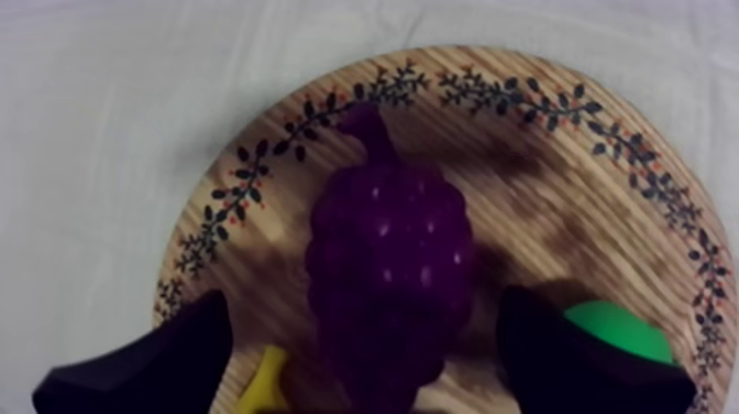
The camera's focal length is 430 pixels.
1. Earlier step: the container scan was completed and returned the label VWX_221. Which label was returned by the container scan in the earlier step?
VWX_221
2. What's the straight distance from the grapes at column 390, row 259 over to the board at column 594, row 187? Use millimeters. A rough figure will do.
Estimated: 104 millimeters.
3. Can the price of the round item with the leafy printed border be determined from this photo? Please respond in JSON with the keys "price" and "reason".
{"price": null, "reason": "The price cannot be determined from the photo."}
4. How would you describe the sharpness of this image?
The image is somewhat soft and blurry.
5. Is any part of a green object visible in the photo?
Yes, part of a green object is visible near the lower right.
